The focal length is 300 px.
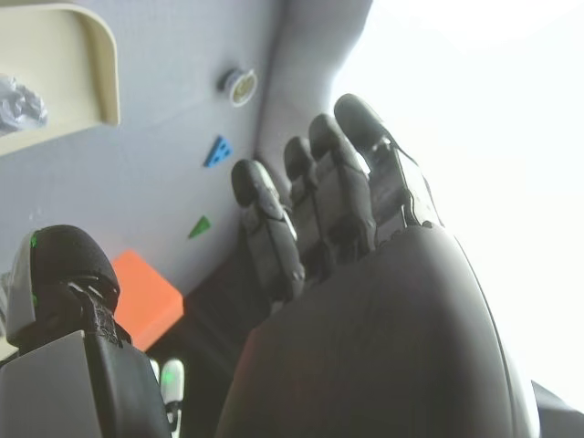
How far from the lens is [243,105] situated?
41.2 centimetres

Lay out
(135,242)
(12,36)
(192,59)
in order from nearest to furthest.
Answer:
(12,36) → (192,59) → (135,242)

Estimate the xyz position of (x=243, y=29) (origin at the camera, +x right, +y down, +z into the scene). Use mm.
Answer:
(-73, -214, 314)

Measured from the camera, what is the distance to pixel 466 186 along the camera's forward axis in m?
0.396

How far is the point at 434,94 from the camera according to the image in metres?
0.328

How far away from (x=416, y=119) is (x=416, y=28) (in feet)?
0.329

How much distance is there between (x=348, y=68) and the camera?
1.169 feet

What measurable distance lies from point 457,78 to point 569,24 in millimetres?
95

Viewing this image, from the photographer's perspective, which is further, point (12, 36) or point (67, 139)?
point (67, 139)

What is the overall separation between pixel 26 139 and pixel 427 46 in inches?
13.58

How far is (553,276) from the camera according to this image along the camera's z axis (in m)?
0.430

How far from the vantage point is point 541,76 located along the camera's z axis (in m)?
0.257

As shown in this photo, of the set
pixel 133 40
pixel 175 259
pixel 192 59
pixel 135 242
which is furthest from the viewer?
pixel 175 259

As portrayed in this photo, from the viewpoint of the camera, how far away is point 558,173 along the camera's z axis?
321 millimetres

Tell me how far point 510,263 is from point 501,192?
0.138 m

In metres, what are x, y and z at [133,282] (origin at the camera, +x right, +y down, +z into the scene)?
(-0.240, 0.066, 0.403)

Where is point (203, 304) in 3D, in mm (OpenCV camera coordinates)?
(-308, 203, 855)

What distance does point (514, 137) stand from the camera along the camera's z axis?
31.7 centimetres

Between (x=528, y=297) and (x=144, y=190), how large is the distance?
0.595 metres

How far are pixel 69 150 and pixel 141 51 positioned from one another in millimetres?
99

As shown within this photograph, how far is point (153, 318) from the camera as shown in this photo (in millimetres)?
396

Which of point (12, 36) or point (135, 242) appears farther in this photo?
point (135, 242)

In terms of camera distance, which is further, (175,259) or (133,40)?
(175,259)
